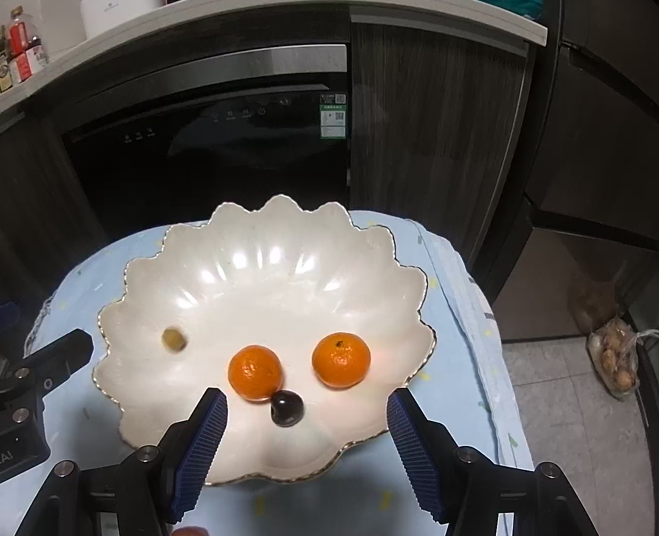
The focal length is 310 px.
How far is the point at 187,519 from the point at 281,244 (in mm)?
285

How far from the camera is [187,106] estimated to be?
0.448 metres

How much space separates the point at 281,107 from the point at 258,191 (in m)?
0.182

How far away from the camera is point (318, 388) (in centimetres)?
24.2

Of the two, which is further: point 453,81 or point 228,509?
point 453,81

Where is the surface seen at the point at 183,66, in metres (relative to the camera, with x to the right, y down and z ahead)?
(-0.230, -0.348, 0.391)

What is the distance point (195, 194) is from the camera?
0.584 metres

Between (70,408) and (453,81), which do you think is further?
(453,81)

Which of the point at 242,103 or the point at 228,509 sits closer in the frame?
the point at 228,509

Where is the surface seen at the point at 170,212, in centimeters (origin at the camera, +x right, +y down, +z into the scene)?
(-34.6, -13.1, 60.8)

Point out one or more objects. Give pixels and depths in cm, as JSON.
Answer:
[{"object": "dark plum", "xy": [286, 408], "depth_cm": 20.9}, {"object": "white scalloped bowl", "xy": [263, 245], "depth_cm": 33.4}, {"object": "small yellow-green fruit", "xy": [174, 339], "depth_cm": 25.7}]

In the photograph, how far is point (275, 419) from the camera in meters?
0.212

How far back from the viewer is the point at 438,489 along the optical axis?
0.058 meters

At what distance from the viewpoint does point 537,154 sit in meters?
0.453

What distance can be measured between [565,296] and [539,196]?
0.351 meters

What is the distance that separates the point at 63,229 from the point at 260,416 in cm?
65.0

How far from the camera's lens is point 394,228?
0.389 metres

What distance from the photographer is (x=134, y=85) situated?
0.394 m
